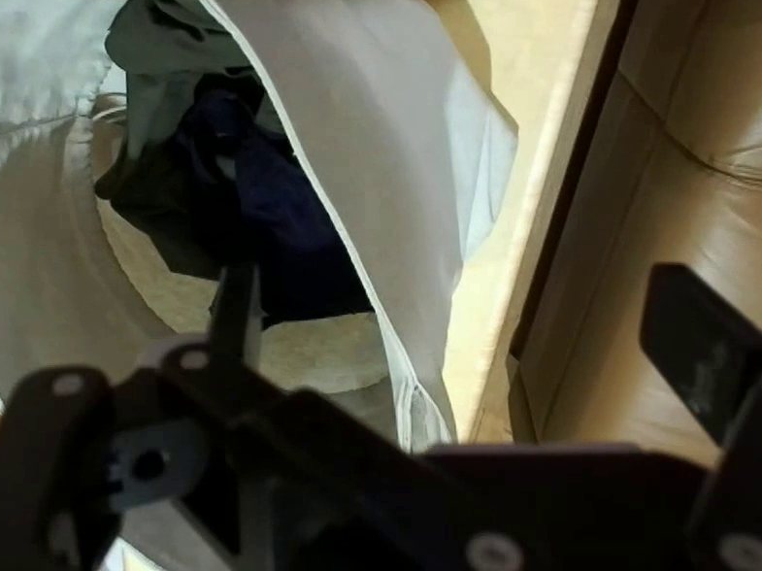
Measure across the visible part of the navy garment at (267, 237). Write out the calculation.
Physical span ≈ 24.2 cm
Edges: (195, 103), (311, 318)
Span in pixels = sqrt((311 - 195)^2 + (318 - 103)^2) = 244 px
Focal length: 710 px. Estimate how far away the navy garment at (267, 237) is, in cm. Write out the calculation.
Depth = focal length * physical span / span in pixels = 710 * 24.2 / 244 = 70.4 cm
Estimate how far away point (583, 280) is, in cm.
108.3
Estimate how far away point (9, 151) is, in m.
0.523
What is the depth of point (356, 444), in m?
0.089
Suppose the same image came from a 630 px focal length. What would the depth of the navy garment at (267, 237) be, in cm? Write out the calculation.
Depth = focal length * physical span / span in pixels = 630 * 24.2 / 244 = 62.5 cm
